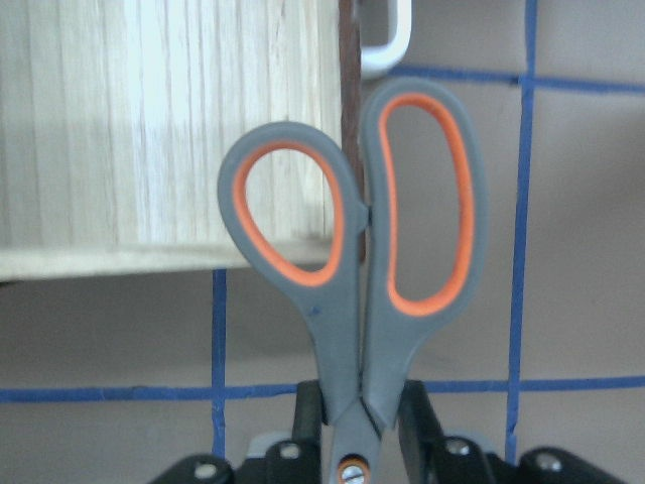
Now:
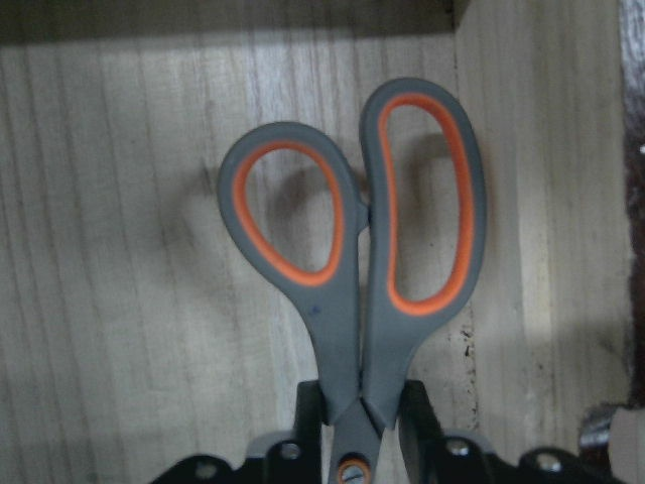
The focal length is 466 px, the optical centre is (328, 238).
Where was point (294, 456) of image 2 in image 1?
on the gripper
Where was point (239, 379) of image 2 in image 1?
out of view
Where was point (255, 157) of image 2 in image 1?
moved
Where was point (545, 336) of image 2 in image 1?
out of view
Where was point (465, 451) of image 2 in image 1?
on the gripper
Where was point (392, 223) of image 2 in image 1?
moved
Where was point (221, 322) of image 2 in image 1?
out of view
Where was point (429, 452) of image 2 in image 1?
on the gripper
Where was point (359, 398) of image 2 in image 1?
moved
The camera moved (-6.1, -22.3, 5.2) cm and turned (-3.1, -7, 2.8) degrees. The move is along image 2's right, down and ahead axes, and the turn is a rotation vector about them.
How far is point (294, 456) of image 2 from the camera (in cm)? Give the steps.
Match in image 1: it moves with the camera, so can't triangulate
Depth by eye ≈ 11.1 cm
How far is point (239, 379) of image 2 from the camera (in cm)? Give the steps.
Match in image 1: out of view, so can't triangulate
Depth by eye ≈ 17.1 cm
